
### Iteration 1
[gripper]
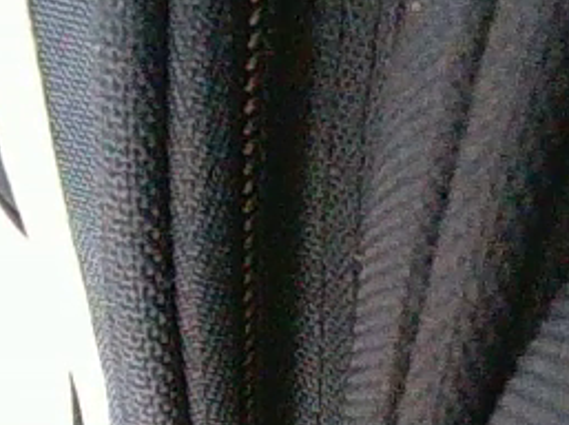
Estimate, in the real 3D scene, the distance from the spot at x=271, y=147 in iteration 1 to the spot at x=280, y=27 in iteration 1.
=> 1.1 cm
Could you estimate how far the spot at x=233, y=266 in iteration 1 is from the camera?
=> It's roughly 8.6 cm from the lens.

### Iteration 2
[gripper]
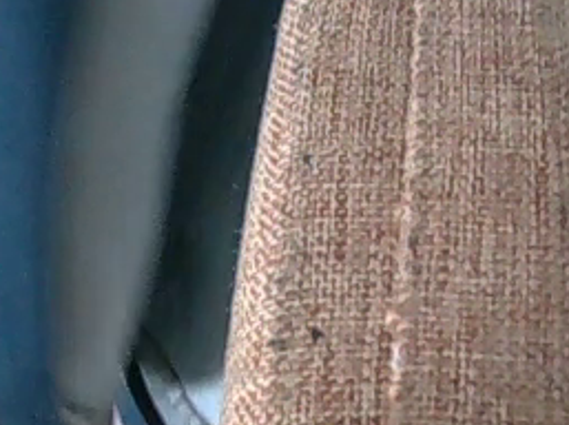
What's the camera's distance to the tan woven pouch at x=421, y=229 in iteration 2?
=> Somewhere near 6.3 cm.

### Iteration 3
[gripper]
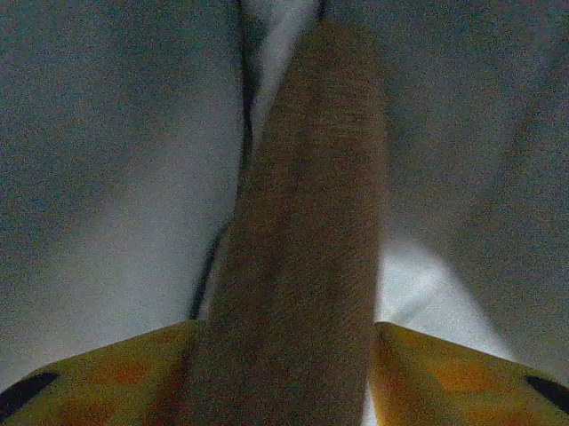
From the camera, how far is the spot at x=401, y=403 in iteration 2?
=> Estimated at 5.9 cm.
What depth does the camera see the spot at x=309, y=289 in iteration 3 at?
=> 7.3 cm.
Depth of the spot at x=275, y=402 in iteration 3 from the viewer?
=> Around 6.2 cm.
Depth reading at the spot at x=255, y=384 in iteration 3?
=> It's roughly 6.4 cm from the lens.
